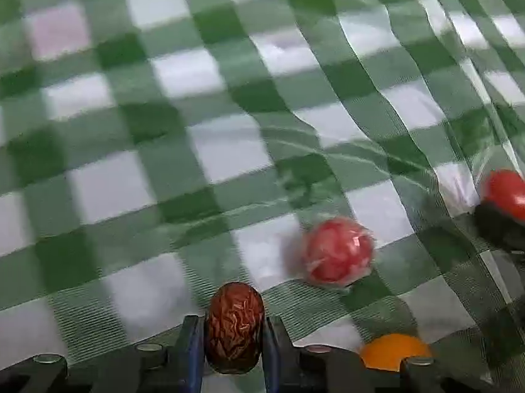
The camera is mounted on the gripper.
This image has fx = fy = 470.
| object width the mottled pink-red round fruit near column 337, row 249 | 33 mm |
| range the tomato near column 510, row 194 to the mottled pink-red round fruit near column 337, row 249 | 89 mm |
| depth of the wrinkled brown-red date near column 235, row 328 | 139 mm |
